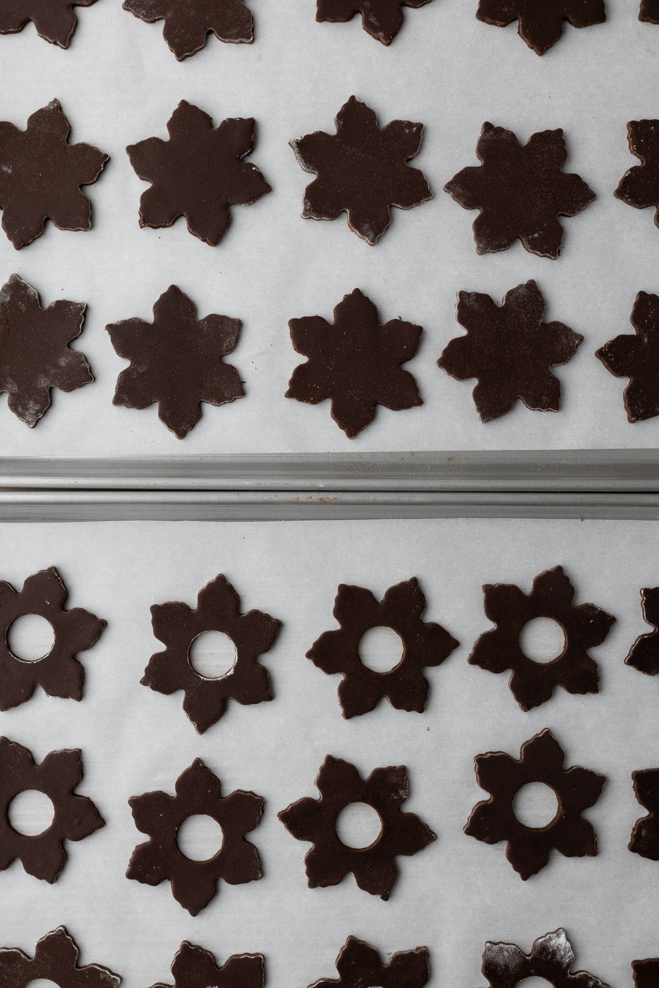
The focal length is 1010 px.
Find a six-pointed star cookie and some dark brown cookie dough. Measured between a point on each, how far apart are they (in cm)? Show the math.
Six-pointed star cookie: pixel (177, 361), depth ≈ 46.6 cm
Dark brown cookie dough: pixel (325, 820), depth ≈ 46.6 cm
Offset in the image plane ≈ 22.2 cm
Depth offset = 46.6 - 46.6 = 0.0 cm
Distance = √(offset in the image plane² + depth offset²) = √(22.2² + 0.0²) = 22.2 cm
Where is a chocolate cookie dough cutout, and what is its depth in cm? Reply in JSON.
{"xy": [180, 644], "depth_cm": 46.9}
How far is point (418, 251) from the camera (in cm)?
46.8
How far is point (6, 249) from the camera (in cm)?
47.5
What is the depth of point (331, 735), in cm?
46.9
